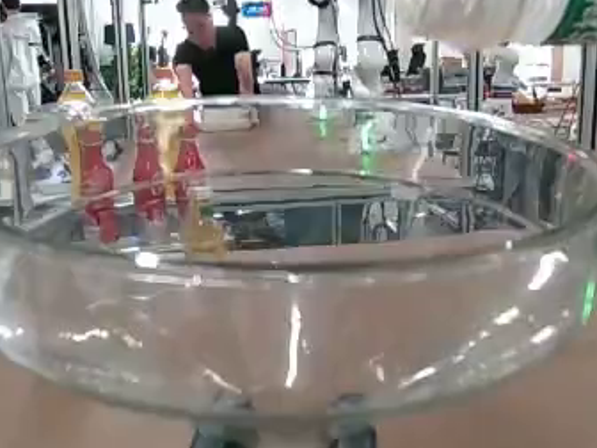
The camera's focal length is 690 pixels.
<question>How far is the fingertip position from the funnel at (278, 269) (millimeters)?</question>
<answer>70 mm</answer>
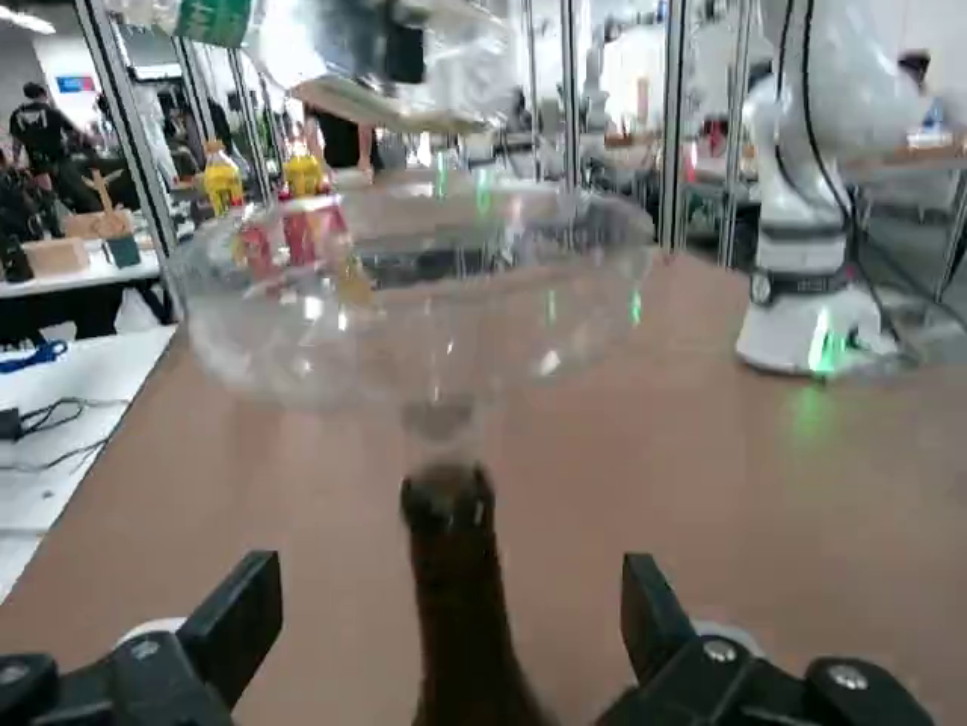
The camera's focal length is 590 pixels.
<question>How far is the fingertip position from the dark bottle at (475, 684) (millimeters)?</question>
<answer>76 mm</answer>
